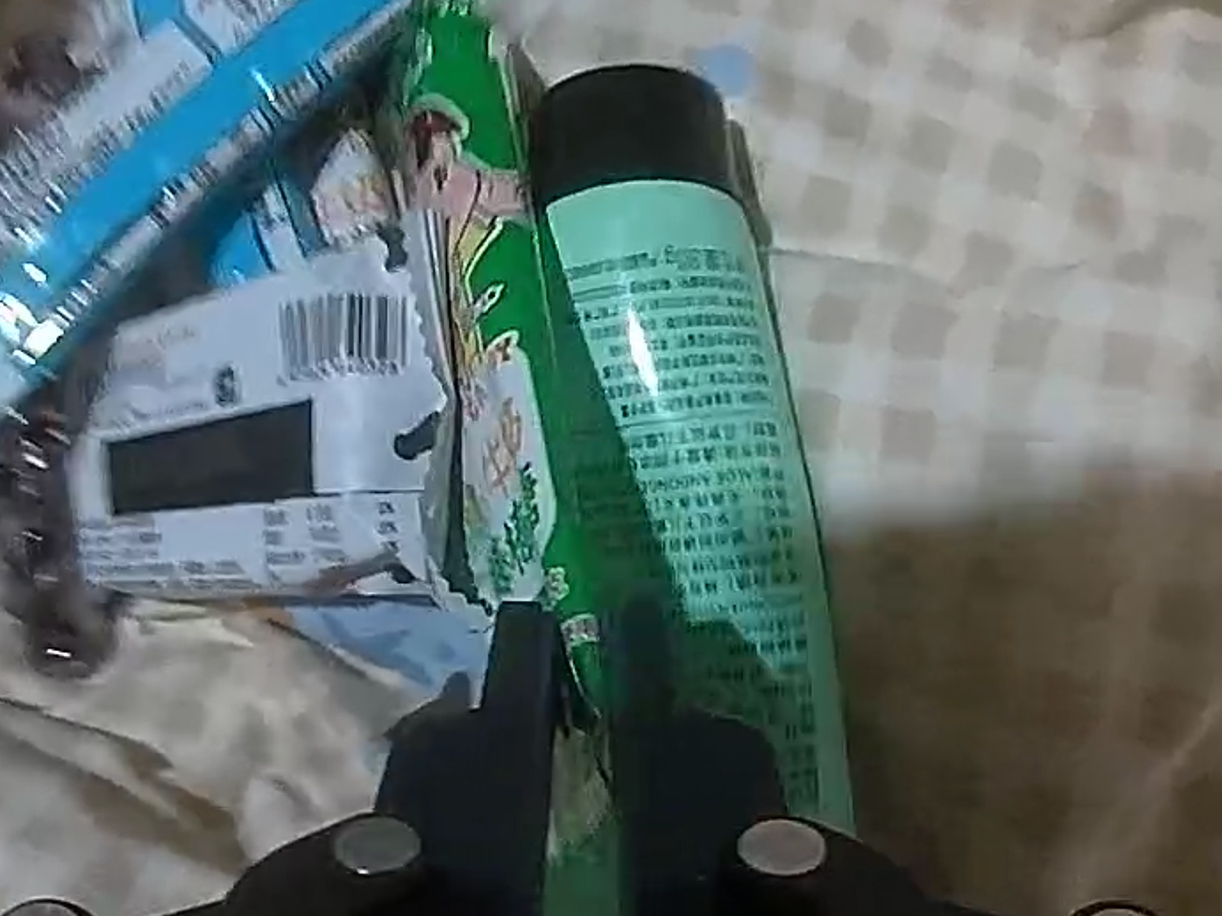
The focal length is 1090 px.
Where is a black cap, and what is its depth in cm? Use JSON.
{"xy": [607, 126], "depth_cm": 13.8}
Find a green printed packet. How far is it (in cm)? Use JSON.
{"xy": [460, 117], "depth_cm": 14.1}
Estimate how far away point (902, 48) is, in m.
0.15
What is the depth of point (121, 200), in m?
0.15
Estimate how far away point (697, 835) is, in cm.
8.3
